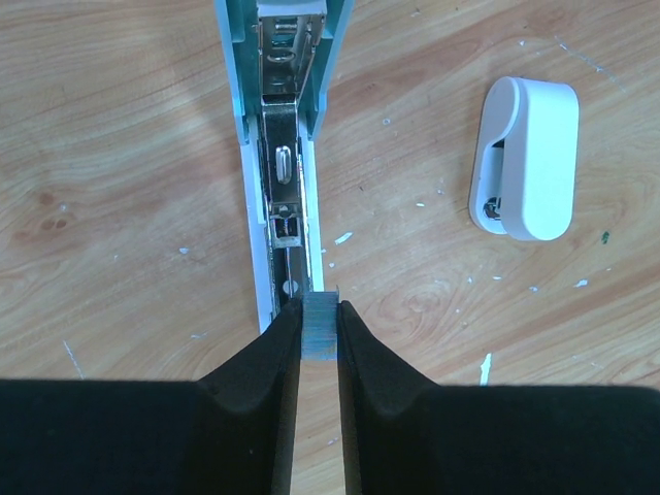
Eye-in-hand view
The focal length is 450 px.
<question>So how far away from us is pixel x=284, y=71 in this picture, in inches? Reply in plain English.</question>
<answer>Pixel x=284, y=71 is at a depth of 4.7 inches.</answer>
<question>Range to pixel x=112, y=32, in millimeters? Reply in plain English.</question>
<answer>Seen from the camera, pixel x=112, y=32 lies at a depth of 170 millimeters.</answer>
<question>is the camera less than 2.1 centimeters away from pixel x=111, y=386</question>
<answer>No.</answer>
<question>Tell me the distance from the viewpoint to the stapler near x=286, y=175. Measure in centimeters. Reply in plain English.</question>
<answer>The range from the camera to the stapler near x=286, y=175 is 15.3 centimeters.</answer>
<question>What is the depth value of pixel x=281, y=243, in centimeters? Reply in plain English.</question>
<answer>Seen from the camera, pixel x=281, y=243 lies at a depth of 17.1 centimeters.</answer>
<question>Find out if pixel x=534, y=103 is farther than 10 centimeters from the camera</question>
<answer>Yes.</answer>
